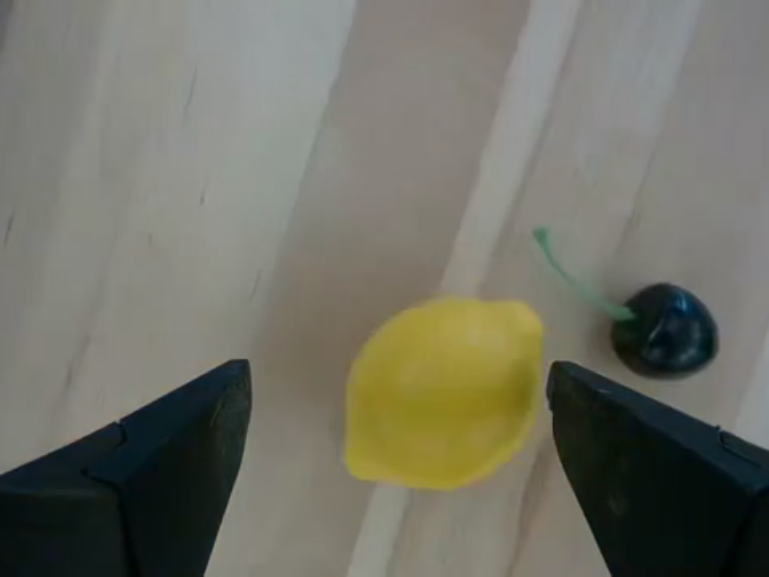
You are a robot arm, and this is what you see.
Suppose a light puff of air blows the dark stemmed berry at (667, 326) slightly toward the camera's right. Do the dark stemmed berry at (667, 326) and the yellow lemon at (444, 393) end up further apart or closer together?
further apart
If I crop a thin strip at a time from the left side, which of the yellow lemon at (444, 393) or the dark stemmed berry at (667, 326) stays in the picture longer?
the dark stemmed berry
